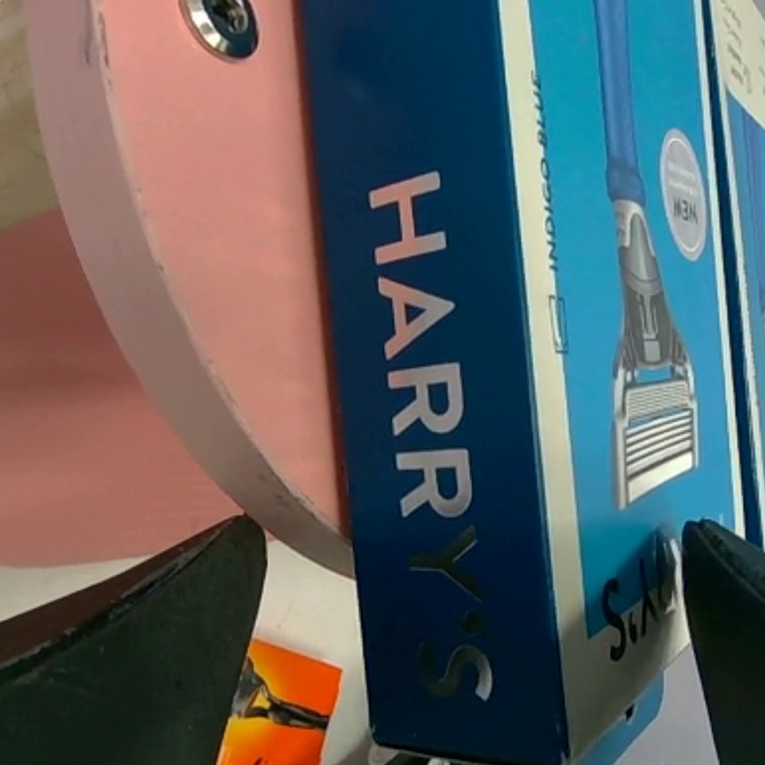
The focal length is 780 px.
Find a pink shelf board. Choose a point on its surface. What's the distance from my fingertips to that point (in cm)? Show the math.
Where the fingertips would meet: at (475, 530), depth: about 14.9 cm
Pink shelf board: at (169, 294), depth: about 9.9 cm
Ahead = object depth - fingertip depth = 9.9 - 14.9 = -5.0 cm
Right of the fingertips: about -3.7 cm
Down from the fingertips: about -3.6 cm
Total distance = sqrt(ahead^2 + right^2 + down^2) = sqrt((-5.0)^2 + (-3.7)^2 + (-3.6)^2) = 7.2 cm
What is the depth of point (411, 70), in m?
0.111
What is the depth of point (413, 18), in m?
0.110
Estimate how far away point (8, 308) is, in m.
0.239
